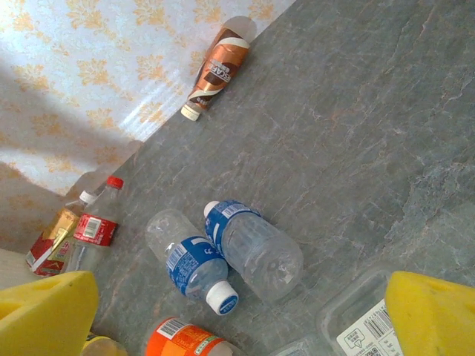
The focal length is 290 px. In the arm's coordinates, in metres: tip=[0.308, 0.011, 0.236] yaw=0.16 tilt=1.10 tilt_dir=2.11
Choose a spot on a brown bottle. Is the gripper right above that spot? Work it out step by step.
Brown bottle: pixel (217, 68)
Where the gripper would land: (379, 314)
Error right in the image ≈ -0.169 m
Error up in the image ≈ 0.381 m
Image right, in the arm's axes = (cos(yaw), sin(yaw)) = (cos(0.16), sin(0.16)) = (0.987, 0.159)
Image up, in the arm's axes = (-sin(yaw), cos(yaw)) = (-0.159, 0.987)
Move = error right × image right + error up × image up = -0.169 × (0.987, 0.159) + 0.381 × (-0.159, 0.987) = (-0.227, 0.349) m
Goal = tip + move = (0.308, 0.011) + (-0.227, 0.349) = (0.081, 0.360) m
Length of the move = √((-0.227)² + 0.349²) = 0.416 m
Lined up (within 0.02 m)? 0.416 ≥ 0.02, so no
